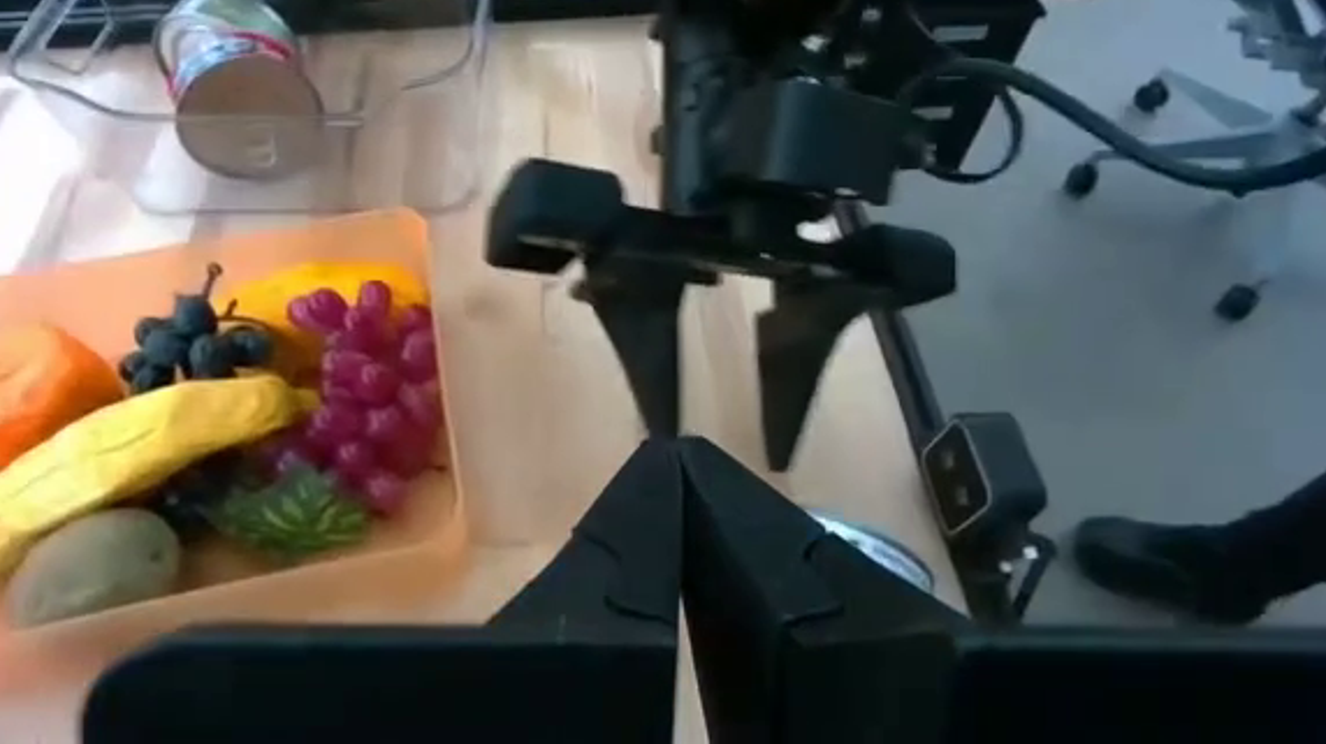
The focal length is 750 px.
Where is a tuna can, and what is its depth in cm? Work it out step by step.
Location: (249, 126)
Edges: (175, 101), (300, 66)
Span in the image = √((300 − 175)² + (101 − 66)²) = 130 px
True span ≈ 7.2 cm
Depth = focal length × true span / span in the image = 750 × 7.2 / 130 = 41.5 cm
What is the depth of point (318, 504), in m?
0.324
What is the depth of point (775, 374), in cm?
30.7
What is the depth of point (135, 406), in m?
0.304
